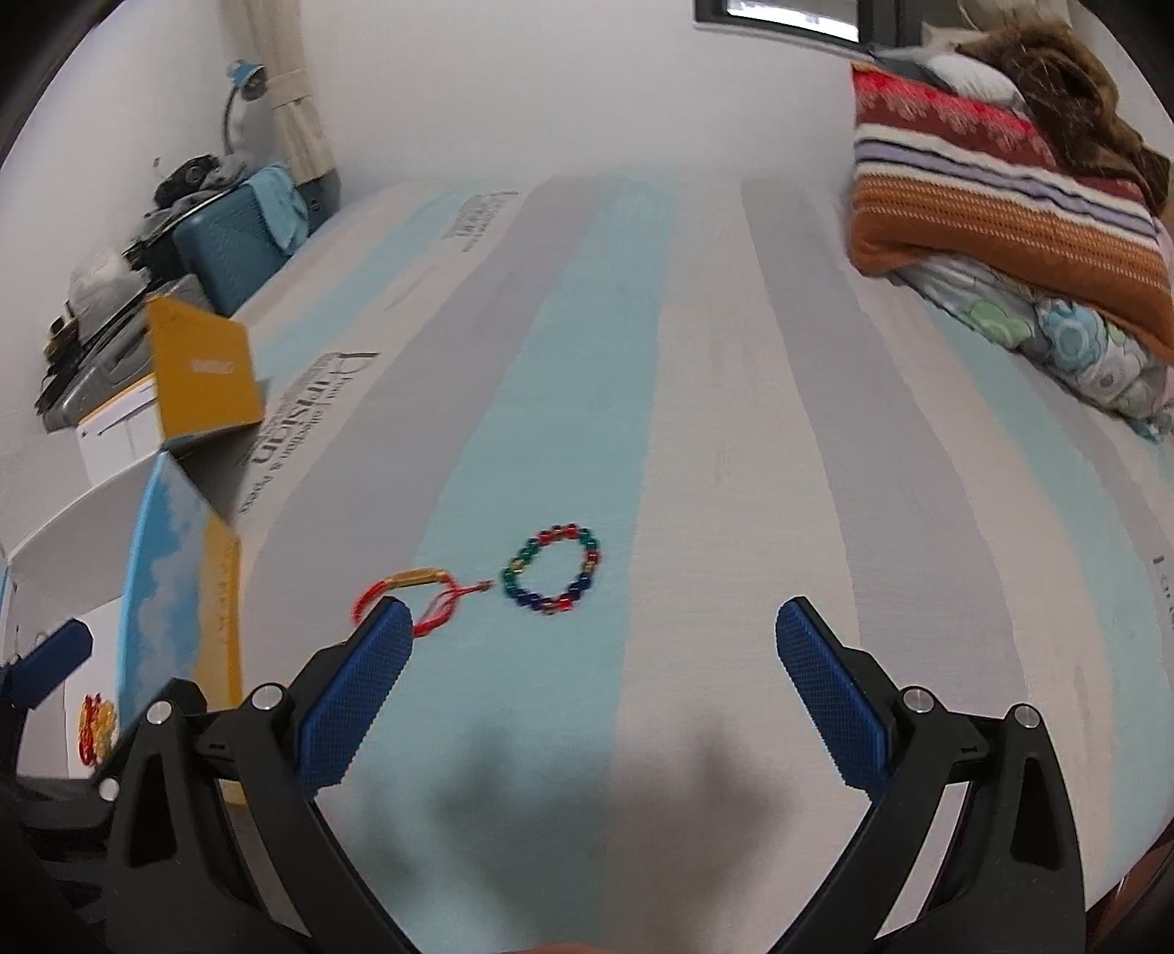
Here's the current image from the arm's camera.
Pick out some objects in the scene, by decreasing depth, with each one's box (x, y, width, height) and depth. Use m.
light blue towel: [245, 162, 64, 94]; 0.783 m
colorful beaded bracelet: [500, 523, 100, 92]; 0.270 m
red string bracelet: [351, 568, 141, 70]; 0.267 m

